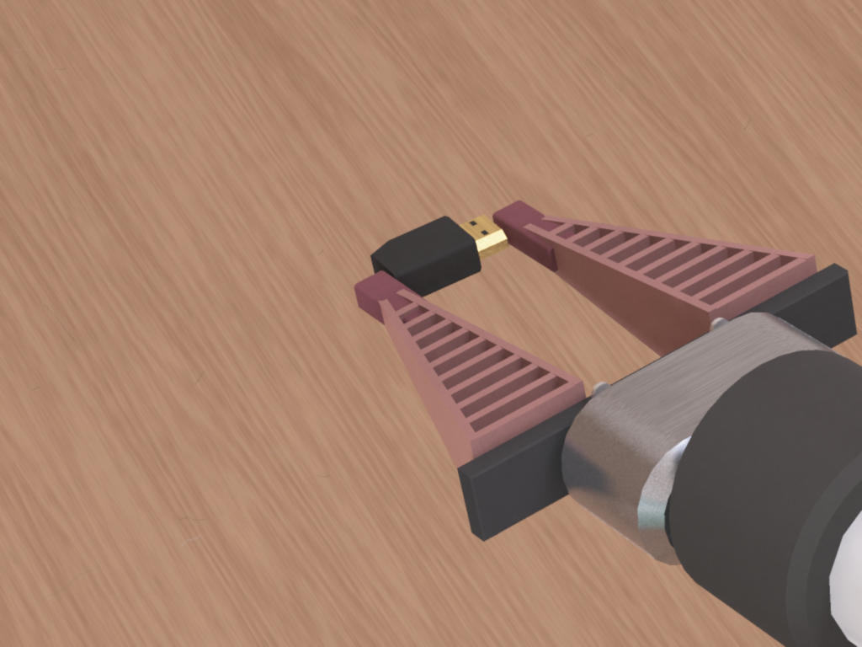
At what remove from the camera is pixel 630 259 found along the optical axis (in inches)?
33.53

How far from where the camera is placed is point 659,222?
1332 millimetres

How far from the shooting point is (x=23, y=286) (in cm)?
133.9

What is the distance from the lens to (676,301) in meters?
0.828

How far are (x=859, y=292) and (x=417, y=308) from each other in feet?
1.546

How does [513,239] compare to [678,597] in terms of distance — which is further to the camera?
[678,597]

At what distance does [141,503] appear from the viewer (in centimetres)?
127.0

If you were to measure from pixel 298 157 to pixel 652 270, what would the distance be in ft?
1.761

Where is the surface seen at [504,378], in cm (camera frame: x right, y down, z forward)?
(1.7, 1.3, 81.4)

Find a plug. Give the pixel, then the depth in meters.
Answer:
(439, 253), 0.878 meters

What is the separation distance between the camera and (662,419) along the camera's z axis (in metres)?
0.780

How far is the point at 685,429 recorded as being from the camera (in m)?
0.775

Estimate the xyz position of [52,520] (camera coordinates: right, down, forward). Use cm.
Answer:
(-13.7, 7.1, 126.9)

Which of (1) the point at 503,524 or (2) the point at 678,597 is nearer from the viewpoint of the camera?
(1) the point at 503,524

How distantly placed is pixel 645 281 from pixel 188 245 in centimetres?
52.6

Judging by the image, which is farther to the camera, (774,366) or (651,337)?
(651,337)

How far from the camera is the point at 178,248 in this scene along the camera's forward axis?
52.93 inches

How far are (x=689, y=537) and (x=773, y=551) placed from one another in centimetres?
3.0
